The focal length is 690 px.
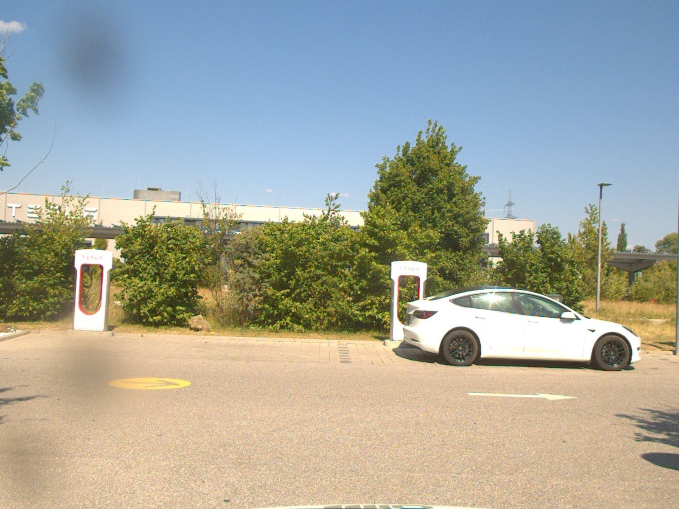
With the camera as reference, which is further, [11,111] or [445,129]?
[445,129]

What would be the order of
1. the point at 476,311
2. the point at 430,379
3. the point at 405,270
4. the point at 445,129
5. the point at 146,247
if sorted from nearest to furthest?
the point at 430,379 → the point at 476,311 → the point at 405,270 → the point at 146,247 → the point at 445,129

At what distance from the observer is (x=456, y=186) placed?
20223mm

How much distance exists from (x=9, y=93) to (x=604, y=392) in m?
13.9

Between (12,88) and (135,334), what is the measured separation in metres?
5.94

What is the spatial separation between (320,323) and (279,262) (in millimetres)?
1833

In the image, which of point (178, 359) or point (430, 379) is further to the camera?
point (178, 359)

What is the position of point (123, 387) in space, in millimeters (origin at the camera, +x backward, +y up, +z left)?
(-8462, -1568, 2665)

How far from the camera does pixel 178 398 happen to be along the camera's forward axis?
25.9ft

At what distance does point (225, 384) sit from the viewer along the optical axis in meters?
8.99

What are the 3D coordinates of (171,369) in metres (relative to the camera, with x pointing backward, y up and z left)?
(-10.50, -1.68, 2.57)

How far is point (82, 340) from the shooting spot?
1428 centimetres

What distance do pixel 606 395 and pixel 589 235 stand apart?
106 ft

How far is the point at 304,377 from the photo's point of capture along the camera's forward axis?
32.8 feet

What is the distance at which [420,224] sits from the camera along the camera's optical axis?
19726 millimetres

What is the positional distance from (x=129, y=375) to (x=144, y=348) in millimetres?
3936

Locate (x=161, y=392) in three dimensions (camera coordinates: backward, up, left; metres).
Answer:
(-8.15, -1.57, 2.12)

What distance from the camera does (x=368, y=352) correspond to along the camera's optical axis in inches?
544

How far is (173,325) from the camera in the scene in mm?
17539

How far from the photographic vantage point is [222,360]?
473 inches

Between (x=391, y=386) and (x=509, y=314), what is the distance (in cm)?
440

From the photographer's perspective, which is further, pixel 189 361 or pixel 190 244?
pixel 190 244

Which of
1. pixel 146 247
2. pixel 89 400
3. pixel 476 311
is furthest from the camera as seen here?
pixel 146 247
